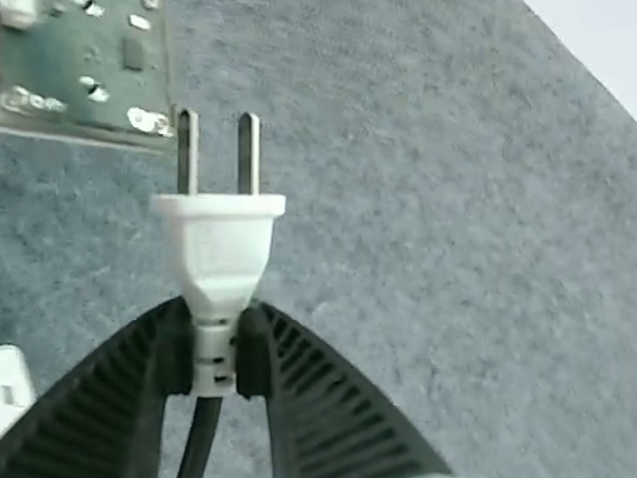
Query: Can you tell how far the white two-prong plug at (216, 243) is from the camera? Use cm.
Result: 12.3
Query: How much farther into the scene does the spot at pixel (518, 402) lie than the spot at pixel (15, 322)? Use cm.
Result: 8.6
Query: Given the spot at pixel (12, 411) and the spot at pixel (368, 350), return the one farther from the camera.
Result: spot at pixel (368, 350)
Query: Distance, the white two-prong plug at (216, 243) to the spot at pixel (546, 387)? Use cm.
Result: 28.3
